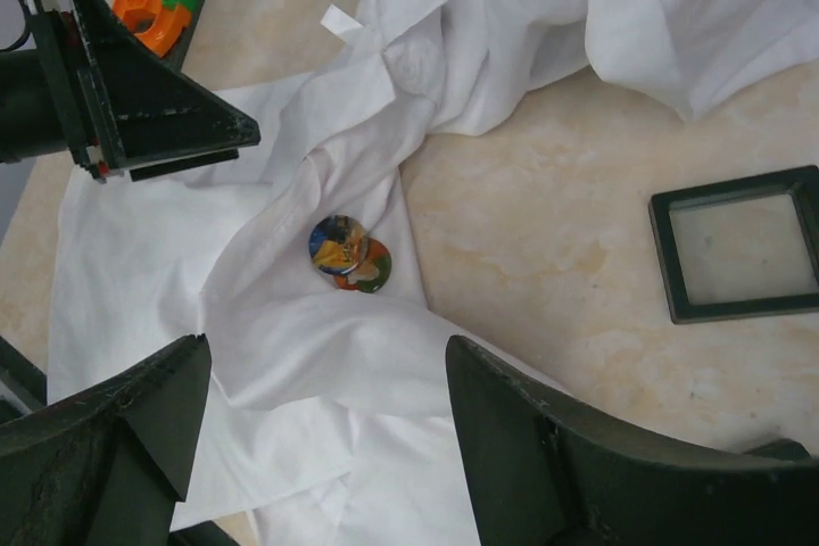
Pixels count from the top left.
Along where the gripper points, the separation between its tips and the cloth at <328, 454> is 47 millimeters.
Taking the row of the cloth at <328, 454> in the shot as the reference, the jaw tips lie above it.
